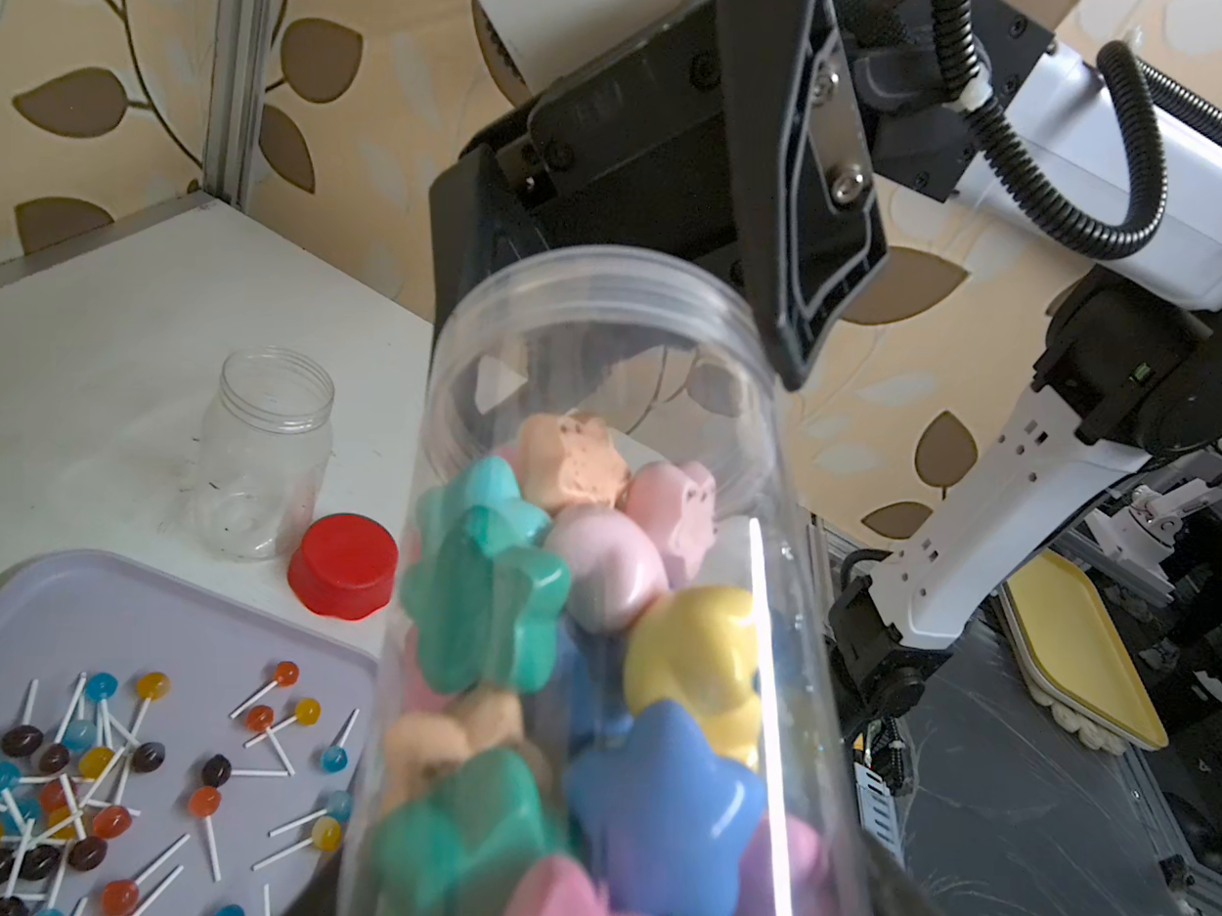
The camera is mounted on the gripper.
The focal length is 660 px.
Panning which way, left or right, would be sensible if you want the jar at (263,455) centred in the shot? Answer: left
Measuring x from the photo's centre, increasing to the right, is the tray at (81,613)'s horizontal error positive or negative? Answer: negative
